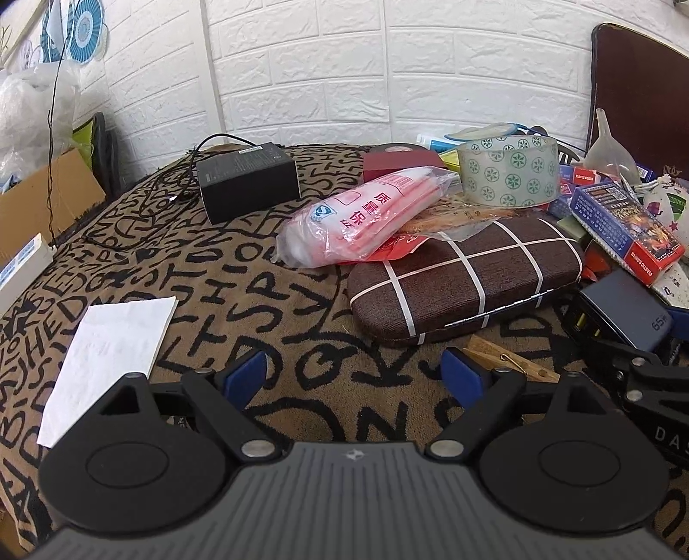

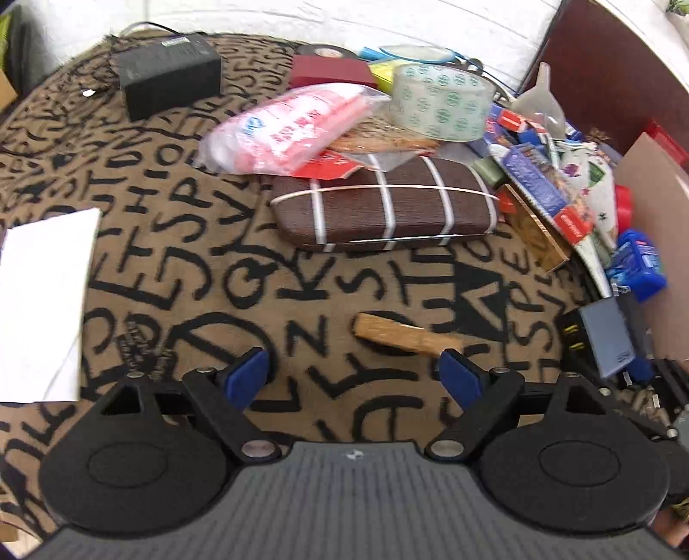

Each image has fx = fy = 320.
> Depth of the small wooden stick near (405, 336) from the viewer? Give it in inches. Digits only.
5.8
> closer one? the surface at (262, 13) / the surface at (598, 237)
surface at (598, 237)
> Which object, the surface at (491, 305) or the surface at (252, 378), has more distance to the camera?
surface at (491, 305)
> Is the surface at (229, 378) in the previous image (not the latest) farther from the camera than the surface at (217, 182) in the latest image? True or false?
False.
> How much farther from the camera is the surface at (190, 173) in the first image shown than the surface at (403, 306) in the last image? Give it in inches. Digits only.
7.9
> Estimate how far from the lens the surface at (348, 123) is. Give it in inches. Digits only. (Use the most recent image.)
7.0
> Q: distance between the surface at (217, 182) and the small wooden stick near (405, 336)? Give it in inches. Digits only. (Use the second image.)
5.5
